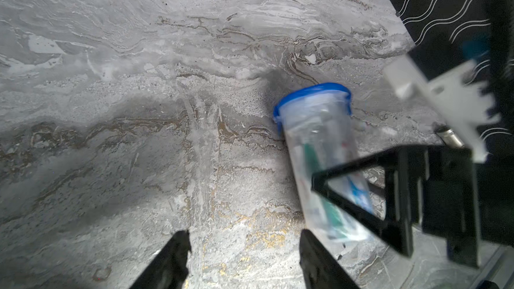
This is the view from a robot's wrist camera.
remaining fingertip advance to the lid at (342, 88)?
About 152 mm along the axis.
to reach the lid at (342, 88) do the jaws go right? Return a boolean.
true
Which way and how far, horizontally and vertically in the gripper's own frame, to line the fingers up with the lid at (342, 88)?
The gripper should go 109 mm right and 31 mm up.
